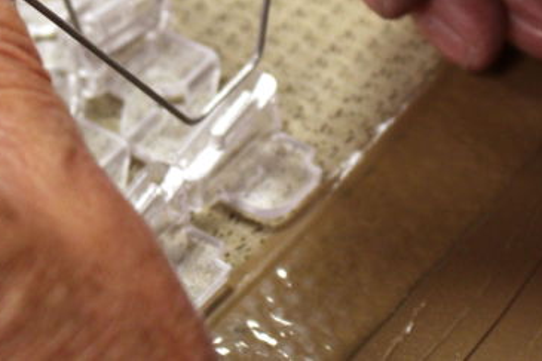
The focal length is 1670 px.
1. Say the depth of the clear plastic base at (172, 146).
From the viewpoint of this photo, the clear plastic base at (172, 146) is 32.6 centimetres away.
